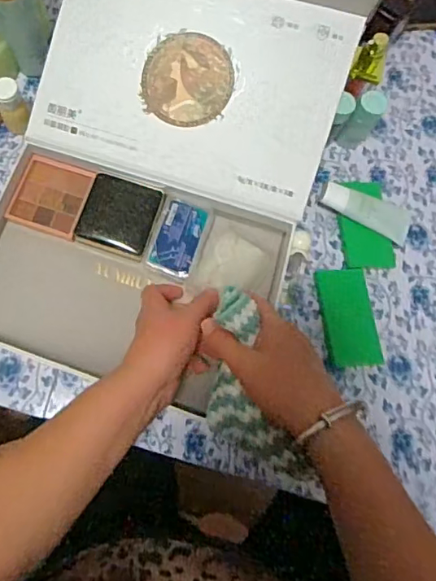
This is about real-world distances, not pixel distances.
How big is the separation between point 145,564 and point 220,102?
1.221 ft

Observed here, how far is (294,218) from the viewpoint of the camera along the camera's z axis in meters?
0.50

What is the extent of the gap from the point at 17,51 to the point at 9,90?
0.07 metres

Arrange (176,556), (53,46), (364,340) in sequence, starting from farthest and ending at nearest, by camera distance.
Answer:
1. (364,340)
2. (53,46)
3. (176,556)

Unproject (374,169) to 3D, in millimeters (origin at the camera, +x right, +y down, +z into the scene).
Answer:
(167, -136, 573)

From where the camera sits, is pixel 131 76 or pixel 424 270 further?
pixel 424 270

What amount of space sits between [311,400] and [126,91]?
1.028 ft

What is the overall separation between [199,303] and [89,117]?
0.692 feet

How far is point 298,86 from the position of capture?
472 mm

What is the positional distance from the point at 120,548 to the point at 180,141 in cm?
33.0

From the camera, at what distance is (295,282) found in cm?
53.0

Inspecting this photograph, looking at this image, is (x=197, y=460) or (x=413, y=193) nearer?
(x=197, y=460)

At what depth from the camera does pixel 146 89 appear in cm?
46.5

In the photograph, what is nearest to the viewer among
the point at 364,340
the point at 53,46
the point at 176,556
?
the point at 176,556

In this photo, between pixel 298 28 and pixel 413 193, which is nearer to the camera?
pixel 298 28

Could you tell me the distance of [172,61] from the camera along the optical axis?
1.500 feet

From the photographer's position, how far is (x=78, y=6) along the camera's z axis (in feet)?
1.45

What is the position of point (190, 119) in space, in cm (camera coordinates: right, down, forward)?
(-2.6, -16.6, 47.3)

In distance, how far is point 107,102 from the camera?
1.540 feet

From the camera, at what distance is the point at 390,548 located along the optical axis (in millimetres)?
364

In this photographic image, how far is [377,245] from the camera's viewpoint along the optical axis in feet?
1.79

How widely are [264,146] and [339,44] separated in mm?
115

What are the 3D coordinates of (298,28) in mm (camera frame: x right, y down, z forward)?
(76, -245, 454)
